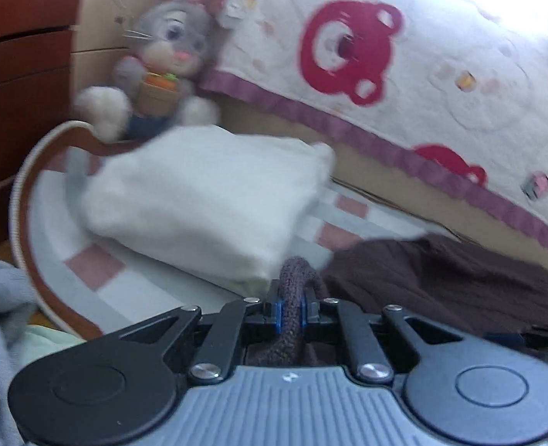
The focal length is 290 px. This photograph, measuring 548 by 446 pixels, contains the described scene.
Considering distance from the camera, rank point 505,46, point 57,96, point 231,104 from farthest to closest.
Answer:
point 231,104 → point 505,46 → point 57,96

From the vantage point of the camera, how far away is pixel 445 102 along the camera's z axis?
1.541 feet

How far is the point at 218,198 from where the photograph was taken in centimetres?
33.9

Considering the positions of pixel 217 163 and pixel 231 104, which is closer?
pixel 217 163

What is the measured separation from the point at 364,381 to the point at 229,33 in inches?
25.94

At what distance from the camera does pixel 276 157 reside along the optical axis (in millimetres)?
494

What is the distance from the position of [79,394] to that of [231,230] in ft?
0.89

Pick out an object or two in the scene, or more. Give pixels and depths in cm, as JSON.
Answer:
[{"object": "dark brown knitted sweater", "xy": [451, 279], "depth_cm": 39.2}, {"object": "plush rabbit", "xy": [161, 67], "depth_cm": 49.4}, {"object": "folded white garment", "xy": [204, 198], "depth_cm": 33.2}]

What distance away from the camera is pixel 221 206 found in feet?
1.09

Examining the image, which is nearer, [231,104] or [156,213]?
[156,213]

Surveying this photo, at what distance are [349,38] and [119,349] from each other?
623mm

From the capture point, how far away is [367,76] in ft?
1.67

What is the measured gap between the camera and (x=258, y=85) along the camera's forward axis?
1.872ft

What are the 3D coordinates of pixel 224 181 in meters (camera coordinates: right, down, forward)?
(-0.065, -0.054, 0.371)

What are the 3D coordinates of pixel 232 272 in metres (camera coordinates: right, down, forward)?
(-0.045, 0.053, 0.307)

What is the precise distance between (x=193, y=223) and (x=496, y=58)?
645 millimetres

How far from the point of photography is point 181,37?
492 mm

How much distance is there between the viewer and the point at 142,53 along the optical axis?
18.78 inches
